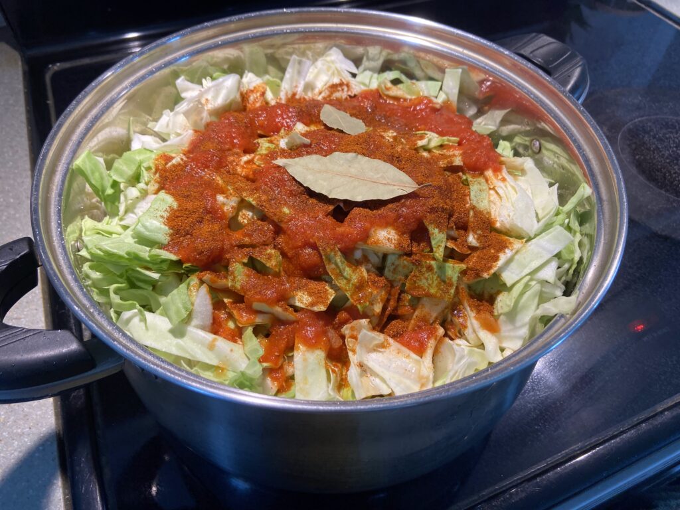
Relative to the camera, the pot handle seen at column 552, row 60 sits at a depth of 19.4 inches.
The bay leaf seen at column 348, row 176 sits 16.8 inches from the camera.
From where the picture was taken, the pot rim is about 13.4 inches away.
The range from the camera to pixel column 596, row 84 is 25.1 inches.
